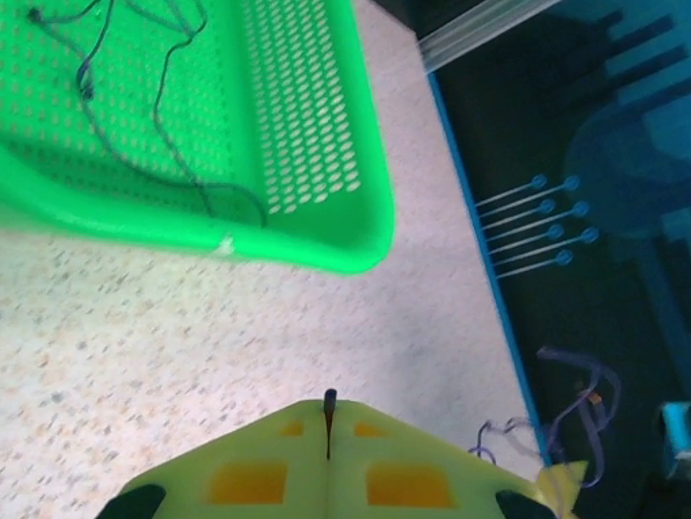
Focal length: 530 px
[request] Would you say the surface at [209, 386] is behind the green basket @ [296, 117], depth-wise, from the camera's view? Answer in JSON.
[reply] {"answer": false}
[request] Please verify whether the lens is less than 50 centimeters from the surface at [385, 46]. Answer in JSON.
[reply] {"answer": false}
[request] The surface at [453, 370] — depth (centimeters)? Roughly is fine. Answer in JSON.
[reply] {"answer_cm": 55}
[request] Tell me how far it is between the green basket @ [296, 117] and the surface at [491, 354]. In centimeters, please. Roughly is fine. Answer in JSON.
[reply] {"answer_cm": 41}
